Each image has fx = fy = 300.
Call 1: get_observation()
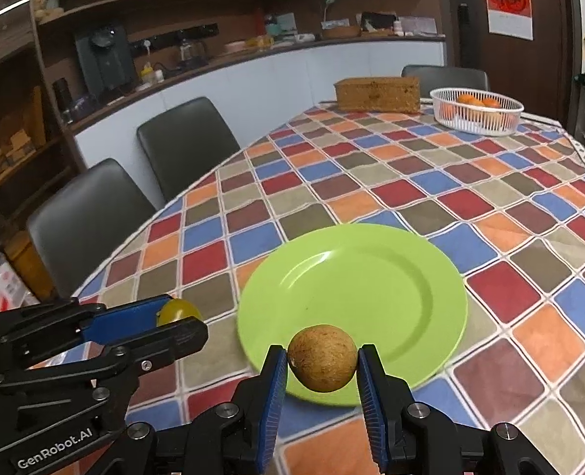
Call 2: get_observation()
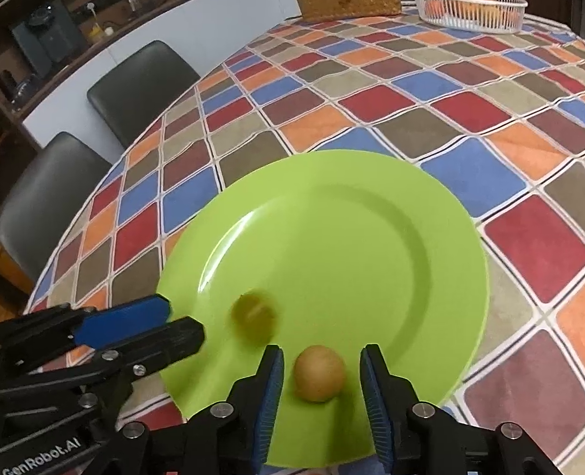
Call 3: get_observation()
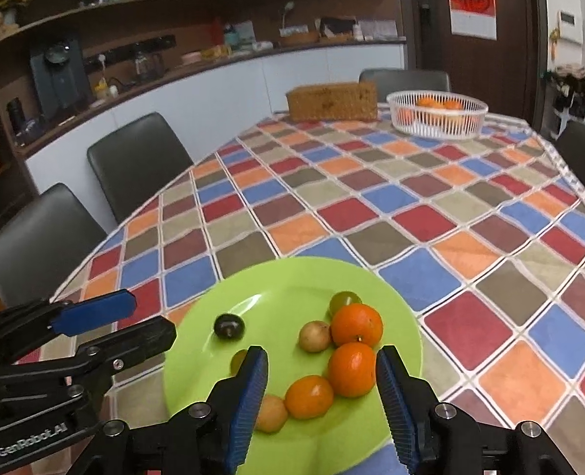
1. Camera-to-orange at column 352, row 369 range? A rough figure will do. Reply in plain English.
It's about 19 centimetres away.
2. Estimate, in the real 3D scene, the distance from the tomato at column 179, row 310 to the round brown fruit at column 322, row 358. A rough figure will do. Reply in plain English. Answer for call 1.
8 centimetres
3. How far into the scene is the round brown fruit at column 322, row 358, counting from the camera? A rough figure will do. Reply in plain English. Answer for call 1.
11 centimetres.
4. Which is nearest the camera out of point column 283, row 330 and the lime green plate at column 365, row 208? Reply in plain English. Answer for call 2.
The nearer one is point column 283, row 330.
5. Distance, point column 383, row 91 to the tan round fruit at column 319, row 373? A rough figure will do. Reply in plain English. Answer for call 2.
32 centimetres
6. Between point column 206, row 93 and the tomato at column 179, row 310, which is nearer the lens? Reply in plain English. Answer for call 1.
Closer: the tomato at column 179, row 310
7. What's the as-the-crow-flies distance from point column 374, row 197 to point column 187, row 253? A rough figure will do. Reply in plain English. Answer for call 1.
~29 centimetres
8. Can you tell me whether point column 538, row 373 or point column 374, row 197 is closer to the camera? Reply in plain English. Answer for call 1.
Point column 538, row 373 sits closer.
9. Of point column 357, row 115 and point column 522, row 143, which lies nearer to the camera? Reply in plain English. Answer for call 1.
I'd say point column 522, row 143.
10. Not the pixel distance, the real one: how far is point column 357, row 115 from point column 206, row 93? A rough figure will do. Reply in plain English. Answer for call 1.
I get 74 centimetres.
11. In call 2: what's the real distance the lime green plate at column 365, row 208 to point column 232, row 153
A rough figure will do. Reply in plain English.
It comes to 18 centimetres.
